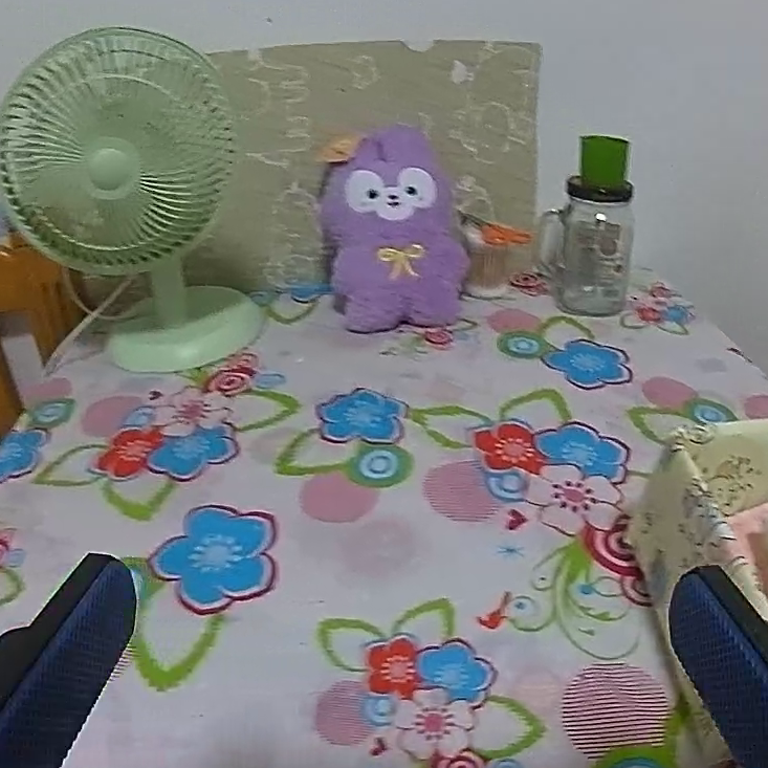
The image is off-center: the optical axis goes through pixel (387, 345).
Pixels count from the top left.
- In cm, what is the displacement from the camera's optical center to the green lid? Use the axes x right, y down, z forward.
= [20.7, -22.2, 60.4]
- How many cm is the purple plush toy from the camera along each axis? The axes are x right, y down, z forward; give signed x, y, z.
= [0.2, -11.4, 63.4]
